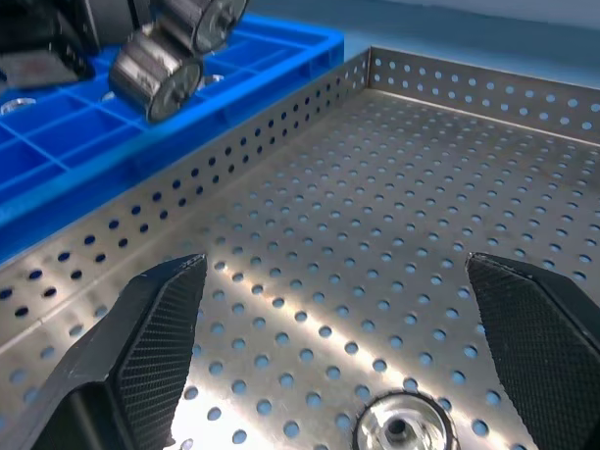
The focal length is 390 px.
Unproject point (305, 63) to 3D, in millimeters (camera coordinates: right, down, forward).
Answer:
(5, -143, 344)

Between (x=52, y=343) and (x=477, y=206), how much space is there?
0.276m

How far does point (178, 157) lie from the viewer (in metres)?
0.282

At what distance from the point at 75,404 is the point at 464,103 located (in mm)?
391

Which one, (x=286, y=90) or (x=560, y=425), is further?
(x=286, y=90)

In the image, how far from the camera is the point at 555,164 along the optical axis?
299 millimetres

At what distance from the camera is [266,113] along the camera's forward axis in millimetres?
318

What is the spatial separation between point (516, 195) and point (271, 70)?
216 millimetres

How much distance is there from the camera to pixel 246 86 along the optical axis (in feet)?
1.022

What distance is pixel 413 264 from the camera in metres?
0.236

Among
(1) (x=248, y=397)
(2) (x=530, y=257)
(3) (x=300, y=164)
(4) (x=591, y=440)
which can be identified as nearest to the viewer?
(4) (x=591, y=440)

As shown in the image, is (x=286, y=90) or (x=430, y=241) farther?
(x=286, y=90)

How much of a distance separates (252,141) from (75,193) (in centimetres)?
13.8

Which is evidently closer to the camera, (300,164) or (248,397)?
(248,397)

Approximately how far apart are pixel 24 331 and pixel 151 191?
0.108m

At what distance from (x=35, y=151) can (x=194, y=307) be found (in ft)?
0.906

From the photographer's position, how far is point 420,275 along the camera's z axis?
22.9cm

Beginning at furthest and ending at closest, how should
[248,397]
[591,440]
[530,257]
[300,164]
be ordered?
[300,164] → [530,257] → [248,397] → [591,440]

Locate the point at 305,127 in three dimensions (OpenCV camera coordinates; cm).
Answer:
(0.5, -9.0, 36.4)

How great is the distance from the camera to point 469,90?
361 millimetres

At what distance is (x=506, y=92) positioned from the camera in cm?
34.1

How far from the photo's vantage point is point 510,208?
0.266 metres

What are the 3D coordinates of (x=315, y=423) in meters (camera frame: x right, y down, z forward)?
(0.007, 0.088, 0.172)
